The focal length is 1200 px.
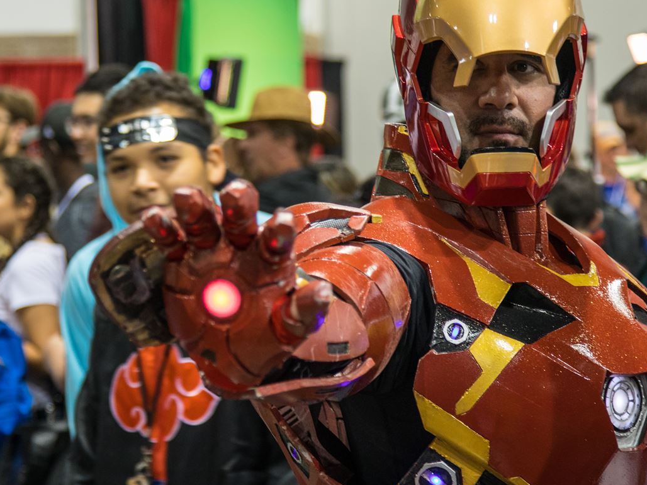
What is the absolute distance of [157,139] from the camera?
2.67 m

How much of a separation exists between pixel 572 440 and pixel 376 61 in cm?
1053

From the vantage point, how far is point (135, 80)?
9.24ft

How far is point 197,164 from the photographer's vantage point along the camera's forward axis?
9.03ft

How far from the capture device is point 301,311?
115 cm

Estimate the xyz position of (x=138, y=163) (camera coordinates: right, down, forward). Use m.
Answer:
(-0.42, -0.18, 2.68)

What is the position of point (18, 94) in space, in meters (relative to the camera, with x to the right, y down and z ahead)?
(-1.59, -0.77, 6.18)

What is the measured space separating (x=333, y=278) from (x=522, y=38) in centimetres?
48

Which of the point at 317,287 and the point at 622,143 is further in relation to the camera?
the point at 622,143

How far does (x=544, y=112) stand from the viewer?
1.65 metres

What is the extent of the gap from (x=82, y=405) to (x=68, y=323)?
30 centimetres

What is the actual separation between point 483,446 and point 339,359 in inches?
14.0

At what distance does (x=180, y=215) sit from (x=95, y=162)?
3.56m

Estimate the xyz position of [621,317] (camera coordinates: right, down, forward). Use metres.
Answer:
(0.41, 0.10, 1.67)

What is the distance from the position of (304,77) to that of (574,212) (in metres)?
8.08

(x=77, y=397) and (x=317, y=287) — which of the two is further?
(x=77, y=397)

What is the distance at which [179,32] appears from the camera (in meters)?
9.42

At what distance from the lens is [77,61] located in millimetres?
11351

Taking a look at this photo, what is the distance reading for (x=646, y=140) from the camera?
15.5ft

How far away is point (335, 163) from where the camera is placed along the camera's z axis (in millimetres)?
6882

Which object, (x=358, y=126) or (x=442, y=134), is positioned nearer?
(x=442, y=134)

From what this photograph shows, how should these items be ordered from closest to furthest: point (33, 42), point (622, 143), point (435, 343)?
point (435, 343) → point (622, 143) → point (33, 42)

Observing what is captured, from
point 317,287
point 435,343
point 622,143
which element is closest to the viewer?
point 317,287
